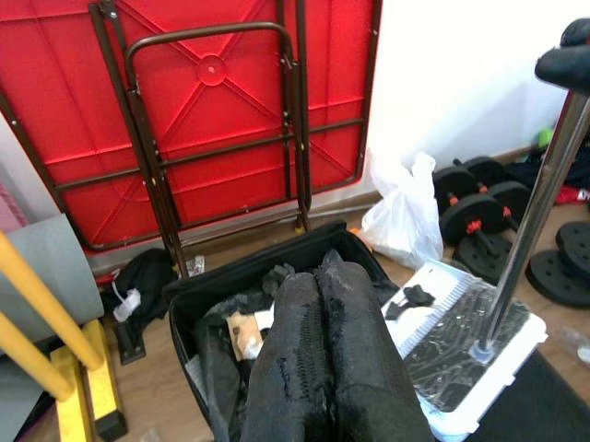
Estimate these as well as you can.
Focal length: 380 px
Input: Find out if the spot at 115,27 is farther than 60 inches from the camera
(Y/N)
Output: N.
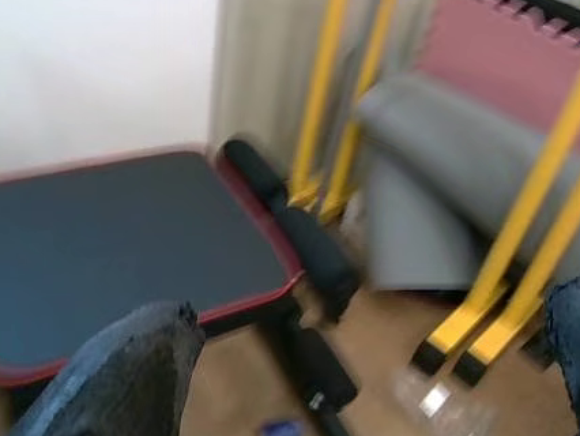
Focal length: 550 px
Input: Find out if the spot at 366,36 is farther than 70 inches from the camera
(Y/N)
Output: N.
